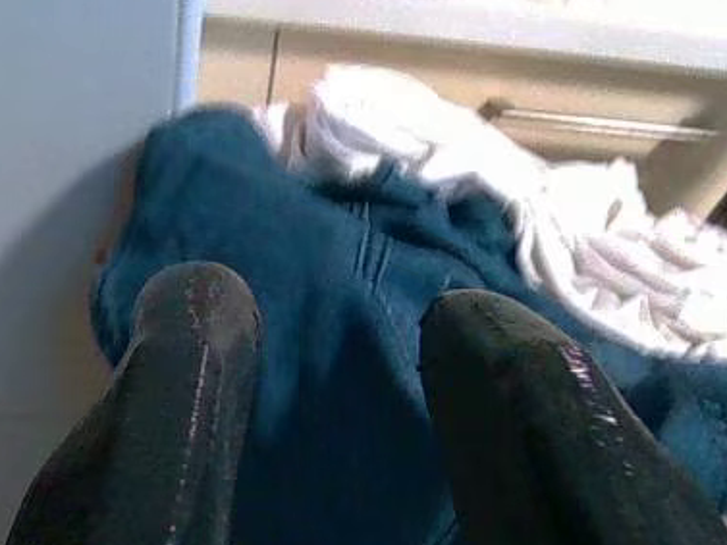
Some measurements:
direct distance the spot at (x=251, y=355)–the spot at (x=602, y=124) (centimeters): 67.5
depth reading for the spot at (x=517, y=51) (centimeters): 66.0
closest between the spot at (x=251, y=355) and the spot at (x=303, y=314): spot at (x=251, y=355)
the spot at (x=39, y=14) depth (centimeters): 31.7
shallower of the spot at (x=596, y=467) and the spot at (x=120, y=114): spot at (x=596, y=467)
